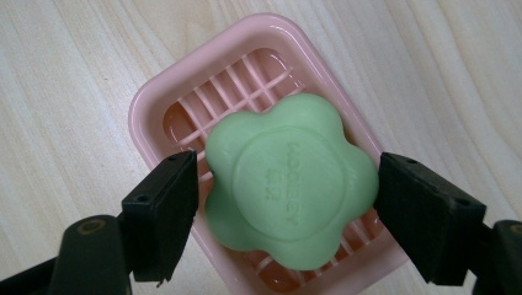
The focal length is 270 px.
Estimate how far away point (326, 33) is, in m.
0.140
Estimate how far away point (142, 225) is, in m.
0.064
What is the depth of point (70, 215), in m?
0.146
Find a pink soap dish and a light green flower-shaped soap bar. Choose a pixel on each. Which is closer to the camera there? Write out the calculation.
Pink soap dish: pixel (257, 64), depth ≈ 12.5 cm
Light green flower-shaped soap bar: pixel (296, 181), depth ≈ 9.0 cm
Depths: 9.0 < 12.5
Answer: light green flower-shaped soap bar
